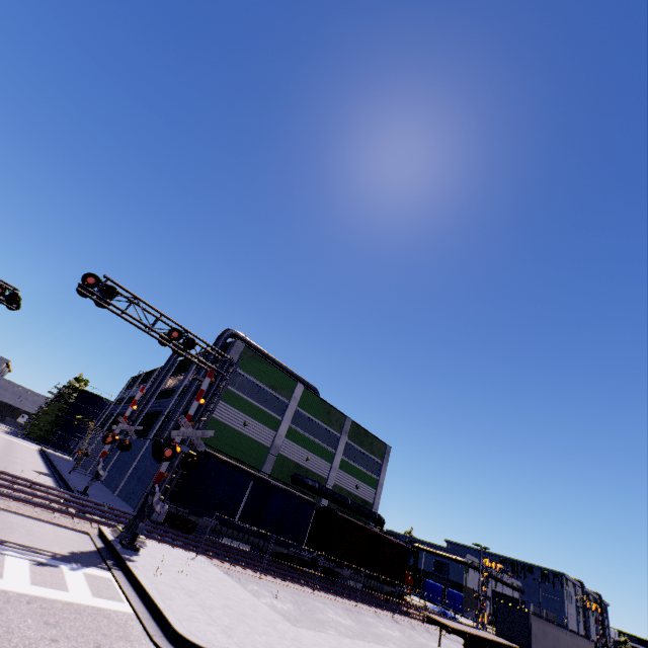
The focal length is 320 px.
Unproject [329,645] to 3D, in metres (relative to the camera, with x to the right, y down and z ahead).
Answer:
(0.18, 10.54, 10.62)

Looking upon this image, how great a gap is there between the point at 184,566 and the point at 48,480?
685 inches

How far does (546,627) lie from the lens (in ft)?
88.3

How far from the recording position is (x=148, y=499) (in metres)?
13.6

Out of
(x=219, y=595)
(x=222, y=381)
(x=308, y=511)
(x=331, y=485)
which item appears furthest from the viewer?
(x=331, y=485)

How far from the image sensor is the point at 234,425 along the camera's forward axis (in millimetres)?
28531

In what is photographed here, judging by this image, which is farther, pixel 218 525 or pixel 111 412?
pixel 111 412

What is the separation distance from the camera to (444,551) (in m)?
75.1

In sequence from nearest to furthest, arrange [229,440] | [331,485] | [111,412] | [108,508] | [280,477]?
[108,508]
[229,440]
[280,477]
[331,485]
[111,412]

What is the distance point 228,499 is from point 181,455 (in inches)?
375

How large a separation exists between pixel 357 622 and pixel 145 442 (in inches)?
909

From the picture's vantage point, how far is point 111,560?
434 inches

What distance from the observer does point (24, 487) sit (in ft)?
52.6

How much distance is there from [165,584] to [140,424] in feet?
102

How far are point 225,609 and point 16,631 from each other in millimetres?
6148

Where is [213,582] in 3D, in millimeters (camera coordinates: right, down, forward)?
(-4285, 9999, 12523)

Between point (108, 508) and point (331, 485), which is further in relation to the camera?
point (331, 485)

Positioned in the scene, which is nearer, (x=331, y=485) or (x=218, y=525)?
(x=218, y=525)

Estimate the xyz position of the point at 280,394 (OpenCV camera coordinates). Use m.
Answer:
(-4.31, 7.05, 32.44)

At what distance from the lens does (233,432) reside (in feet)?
93.0

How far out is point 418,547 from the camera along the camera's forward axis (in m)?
77.8

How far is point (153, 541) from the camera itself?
15648 millimetres

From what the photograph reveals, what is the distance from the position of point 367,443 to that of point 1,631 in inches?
1443
